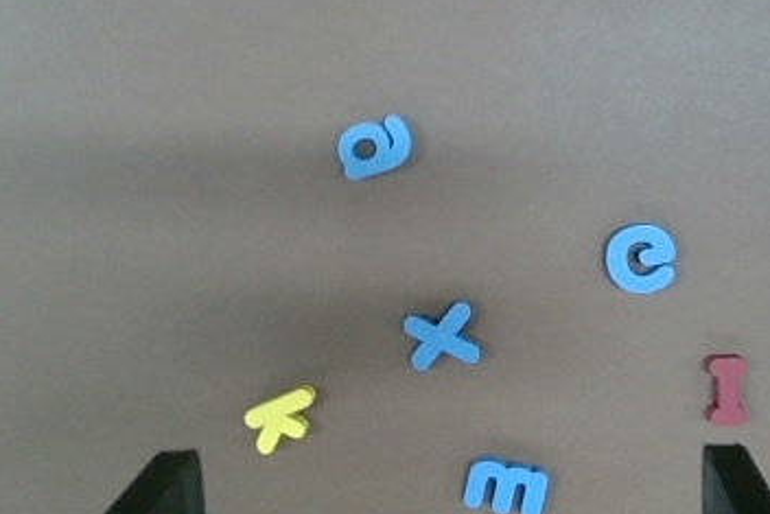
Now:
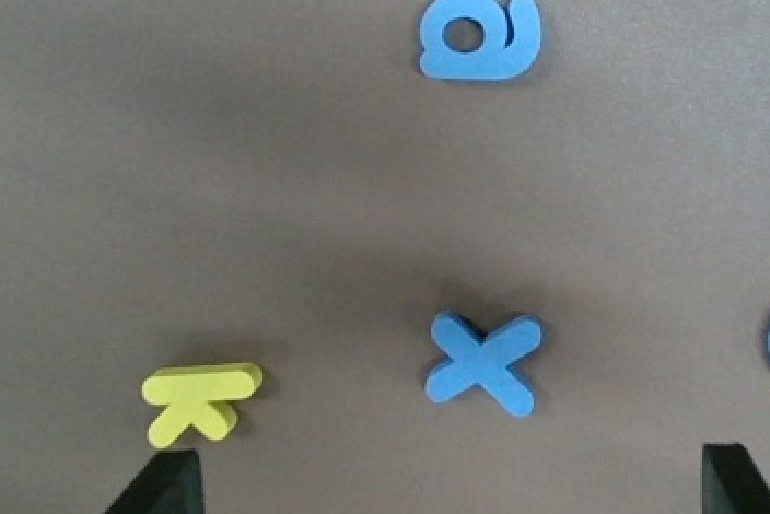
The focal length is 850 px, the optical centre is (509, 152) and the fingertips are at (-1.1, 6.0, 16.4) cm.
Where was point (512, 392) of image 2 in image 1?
[465, 349]
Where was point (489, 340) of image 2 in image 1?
[441, 322]
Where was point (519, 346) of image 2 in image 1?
[459, 320]
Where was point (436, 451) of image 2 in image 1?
[434, 401]
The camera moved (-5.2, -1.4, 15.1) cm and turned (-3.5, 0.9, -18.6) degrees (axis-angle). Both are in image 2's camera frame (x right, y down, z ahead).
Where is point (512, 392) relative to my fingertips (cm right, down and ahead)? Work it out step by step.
In image 1: (465, 349)
Lens distortion: small
Corrected for the turn = (465, 349) rotated by (3.5, -0.9, 18.6) degrees = (401, 270)
Shift in y = 270 - 392 = -122 px
Pixels from centre = 270 - 152 = 118 px
Depth = (focal length · move down - pixels from centre · move ahead) / shift = (850 · (-1.4) - 118 · 15.1) / (-122) = (-1190 - 1781.8) / (-122) = -2971.8 / (-122) = 24.4 cm
Right of the camera = (x - centre x) · depth / focal length = (512 - 509) · 24.4 / 850 = 0.1 cm
Down from the camera = (y - centre y) · depth / focal length = (392 - 152) · 24.4 / 850 = 6.9 cm
Offset = (right, down, depth) - fingertips = (0.1, 6.9, 24.4) - (-1.1, 6.0, 16.4) = (1.2, 0.9, 8.0) cm
Would closing now pinch that exact spot? no
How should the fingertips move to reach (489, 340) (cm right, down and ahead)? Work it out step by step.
In image 1: (441, 322)
Lens distortion: small
Corrected for the turn = (441, 322) rotated by (3.5, -0.9, 18.6) degrees = (386, 237)
Shift in x = 386 - 489 = -103 px
Pixels from centre = 386 - 509 = -123 px
Depth = (focal length · move right - pixels from centre · move ahead) / shift = (850 · (-5.2) - (-123) · 15.1) / (-103) = (-4420 - (-1857.3)) / (-103) = -2562.7 / (-103) = 24.9 cm
Right of the camera = (x - centre x) · depth / focal length = (489 - 509) · 24.9 / 850 = -0.6 cm
Down from the camera = (y - centre y) · depth / focal length = (340 - 152) · 24.9 / 850 = 5.5 cm
Offset = (right, down, depth) - fingertips = (-0.6, 5.5, 24.9) - (-1.1, 6.0, 16.4) = (0.5, -0.5, 8.5) cm
Would closing now pinch that exact spot? no
